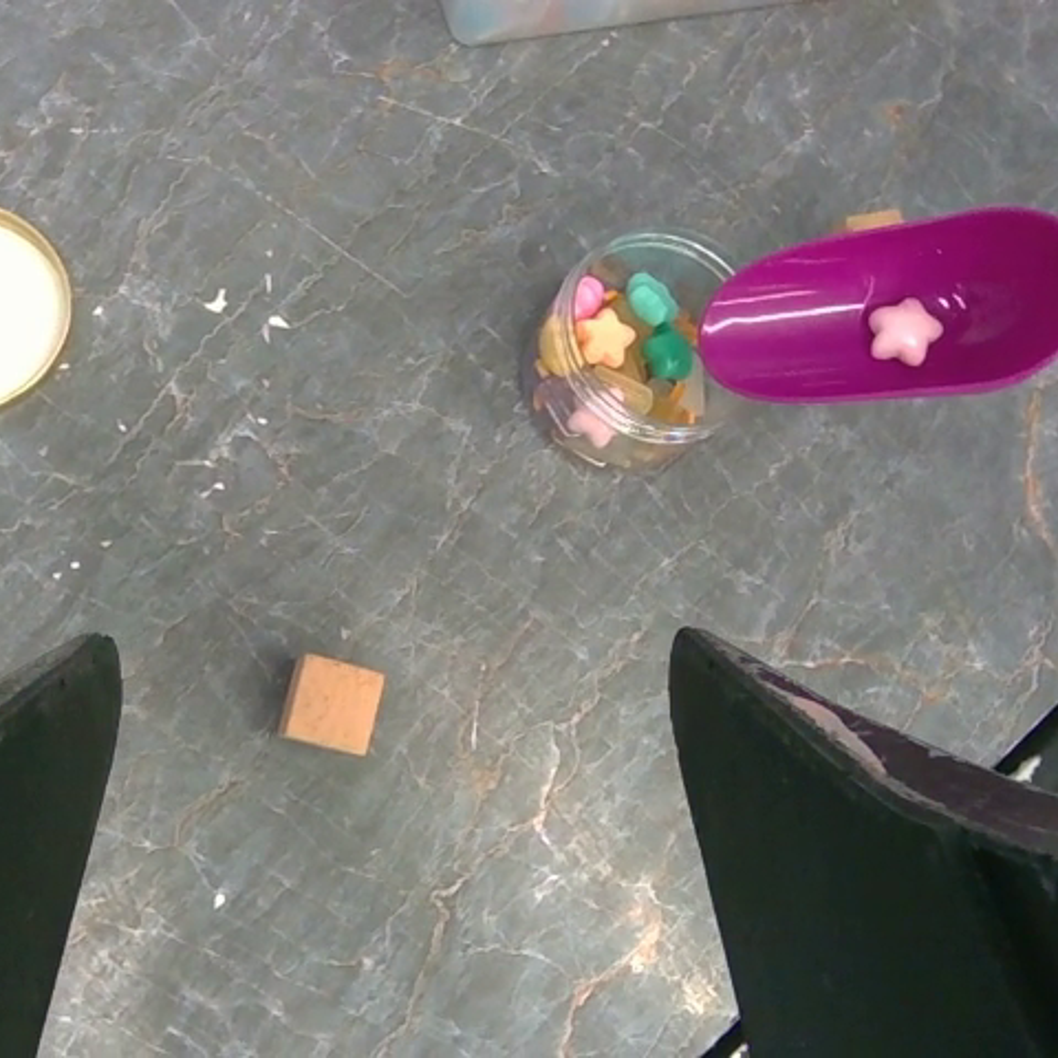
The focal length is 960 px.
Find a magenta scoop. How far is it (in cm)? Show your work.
Location: (1015, 276)
Edges: (996, 208), (1028, 374)
Size in pixels = √((1028 - 996)² + (374 - 208)²) = 169 px
Real size ≈ 5.5 cm
Distance = focal length × real size / size in pixels = 960 × 5.5 / 169 = 31.2 cm
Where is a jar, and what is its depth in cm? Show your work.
Location: (624, 417)
Edges: (623, 468), (630, 235)
Size in pixels = √((630 - 623)² + (468 - 235)²) = 233 px
Real size ≈ 9.2 cm
Distance = focal length × real size / size in pixels = 960 × 9.2 / 233 = 37.9 cm
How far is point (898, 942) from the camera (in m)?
0.080
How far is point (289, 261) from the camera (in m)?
0.394
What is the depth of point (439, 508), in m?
0.386
